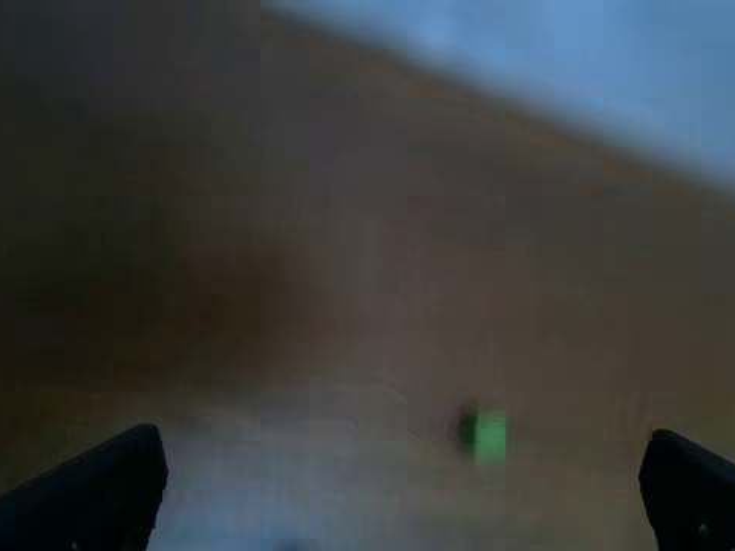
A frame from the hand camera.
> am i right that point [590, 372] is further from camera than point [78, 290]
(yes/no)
yes
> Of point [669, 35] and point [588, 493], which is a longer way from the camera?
point [669, 35]
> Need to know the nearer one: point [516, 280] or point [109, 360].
point [109, 360]
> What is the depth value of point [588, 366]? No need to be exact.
approx. 0.42 m
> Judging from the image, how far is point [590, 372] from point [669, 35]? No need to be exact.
approx. 0.35 m
